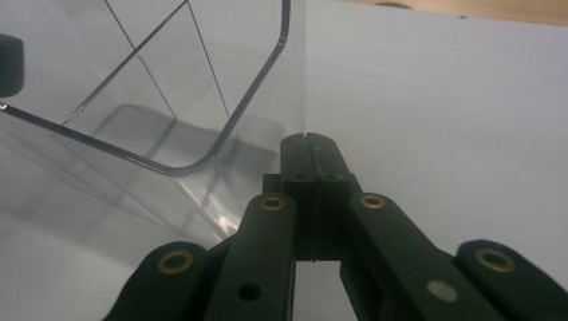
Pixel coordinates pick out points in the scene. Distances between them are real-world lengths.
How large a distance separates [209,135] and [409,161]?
4.47 inches

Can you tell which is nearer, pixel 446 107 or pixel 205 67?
pixel 446 107

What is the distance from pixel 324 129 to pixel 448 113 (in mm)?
72

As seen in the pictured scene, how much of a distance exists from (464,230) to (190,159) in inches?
5.63

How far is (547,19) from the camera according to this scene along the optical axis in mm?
230

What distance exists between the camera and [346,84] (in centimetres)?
18.5

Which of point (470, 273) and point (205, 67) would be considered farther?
point (205, 67)

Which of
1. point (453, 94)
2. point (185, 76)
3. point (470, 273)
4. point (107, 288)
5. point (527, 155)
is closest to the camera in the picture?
point (470, 273)

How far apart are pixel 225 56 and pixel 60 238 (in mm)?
149

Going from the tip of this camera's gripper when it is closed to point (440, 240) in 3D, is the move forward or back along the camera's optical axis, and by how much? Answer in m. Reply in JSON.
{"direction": "forward", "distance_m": 0.019}

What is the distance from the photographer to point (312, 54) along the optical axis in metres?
0.20

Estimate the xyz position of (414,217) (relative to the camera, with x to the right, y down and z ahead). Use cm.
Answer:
(6.2, 2.7, 13.7)

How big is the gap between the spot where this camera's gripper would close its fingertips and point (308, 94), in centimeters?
8.6

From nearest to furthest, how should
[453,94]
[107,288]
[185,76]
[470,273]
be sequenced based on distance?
[470,273] < [107,288] < [453,94] < [185,76]

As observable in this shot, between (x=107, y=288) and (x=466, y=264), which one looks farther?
(x=107, y=288)

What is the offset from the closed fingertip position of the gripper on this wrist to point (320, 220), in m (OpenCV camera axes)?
(0.002, 0.011, -0.029)

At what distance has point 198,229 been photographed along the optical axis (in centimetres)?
13.4

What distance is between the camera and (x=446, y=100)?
6.80 inches

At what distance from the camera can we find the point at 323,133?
0.17m

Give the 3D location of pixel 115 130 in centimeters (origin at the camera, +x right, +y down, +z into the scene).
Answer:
(-10.7, -1.9, 18.5)

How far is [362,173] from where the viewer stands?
15.2cm

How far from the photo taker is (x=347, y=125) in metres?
0.17

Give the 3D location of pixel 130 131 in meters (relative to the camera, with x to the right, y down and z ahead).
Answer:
(-0.096, -0.018, 0.183)

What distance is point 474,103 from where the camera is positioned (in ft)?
0.56

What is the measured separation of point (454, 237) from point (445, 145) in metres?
0.05

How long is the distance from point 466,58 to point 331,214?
0.17 meters

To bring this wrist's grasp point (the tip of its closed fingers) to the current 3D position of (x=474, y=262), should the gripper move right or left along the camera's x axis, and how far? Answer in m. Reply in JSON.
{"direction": "right", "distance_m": 0.029}
